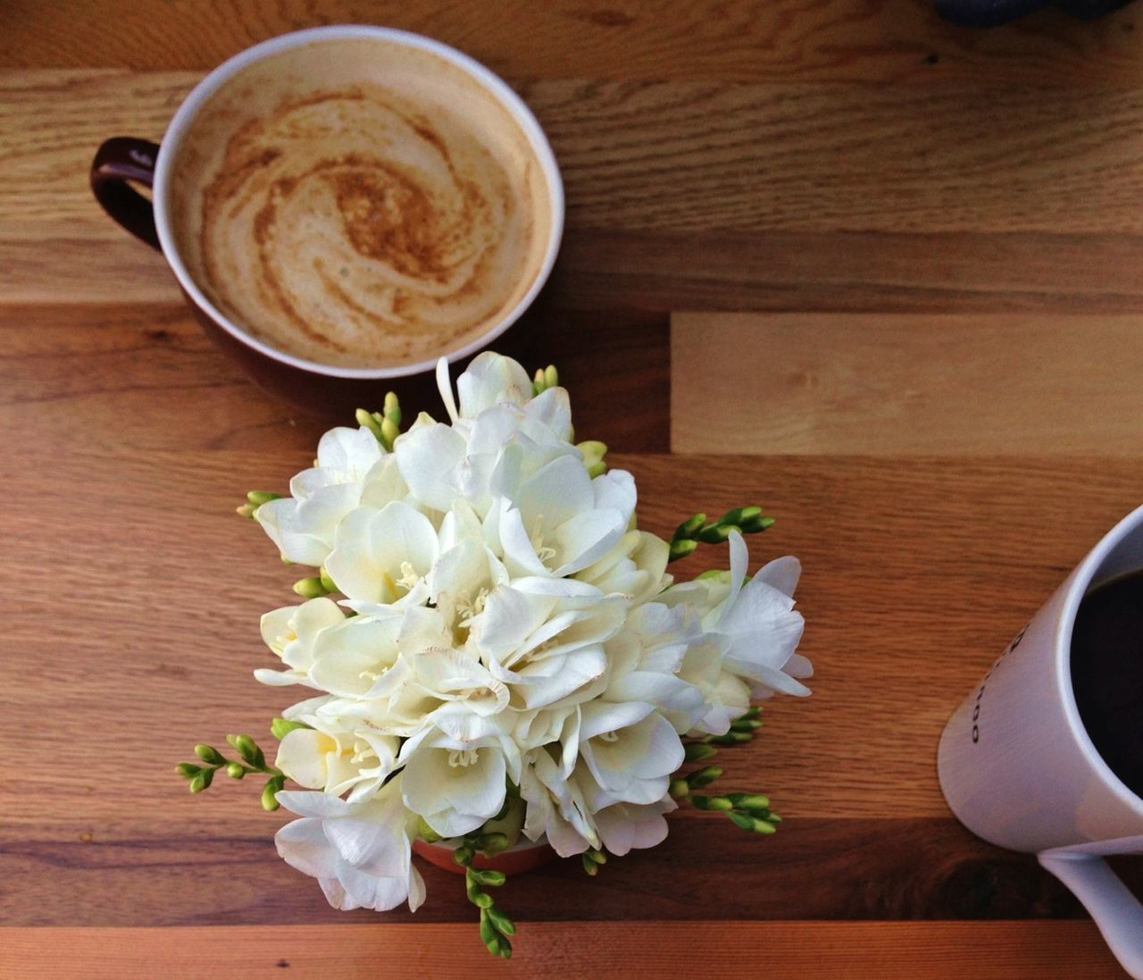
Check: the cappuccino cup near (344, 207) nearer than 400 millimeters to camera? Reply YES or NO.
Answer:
NO
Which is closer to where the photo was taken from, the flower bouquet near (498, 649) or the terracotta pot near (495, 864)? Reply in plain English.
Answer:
Between the flower bouquet near (498, 649) and the terracotta pot near (495, 864), the one closer to the camera is the flower bouquet.
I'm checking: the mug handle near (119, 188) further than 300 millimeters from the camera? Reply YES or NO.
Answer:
YES
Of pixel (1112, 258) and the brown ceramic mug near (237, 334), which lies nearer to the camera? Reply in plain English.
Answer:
Pixel (1112, 258) and the brown ceramic mug near (237, 334) differ in depth, and the closer of them is the brown ceramic mug near (237, 334).
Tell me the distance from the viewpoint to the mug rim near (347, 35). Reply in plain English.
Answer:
Seen from the camera, the mug rim near (347, 35) lies at a depth of 507 millimeters.
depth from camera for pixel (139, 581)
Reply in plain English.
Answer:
The range from the camera to pixel (139, 581) is 502 millimeters.
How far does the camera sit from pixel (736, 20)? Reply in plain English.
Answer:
The scene depth at pixel (736, 20) is 552 millimeters.
